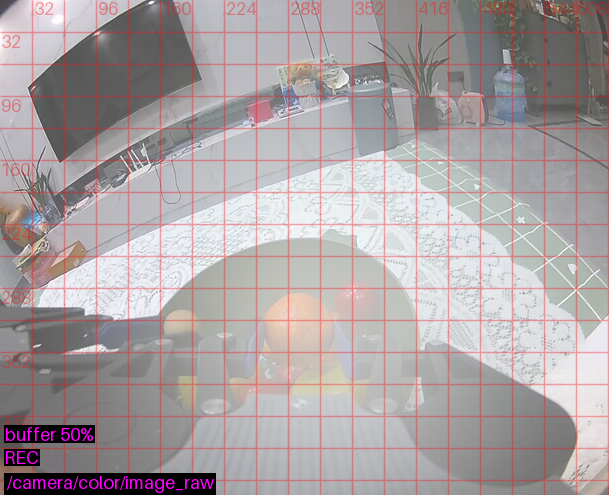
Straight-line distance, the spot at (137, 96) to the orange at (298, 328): 1890 mm.
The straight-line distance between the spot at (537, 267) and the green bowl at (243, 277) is 306 mm.
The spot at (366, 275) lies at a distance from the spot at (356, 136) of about 1519 mm.
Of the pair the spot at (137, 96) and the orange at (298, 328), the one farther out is the spot at (137, 96).
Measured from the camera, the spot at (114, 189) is 1549 mm away.
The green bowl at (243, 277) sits 250 mm from the camera.
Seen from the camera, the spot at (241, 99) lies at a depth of 1623 mm.
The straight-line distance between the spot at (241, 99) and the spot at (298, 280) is 1762 mm.
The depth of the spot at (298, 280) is 251 mm.
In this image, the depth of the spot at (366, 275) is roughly 204 mm.
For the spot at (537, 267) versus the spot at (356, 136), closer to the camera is the spot at (537, 267).
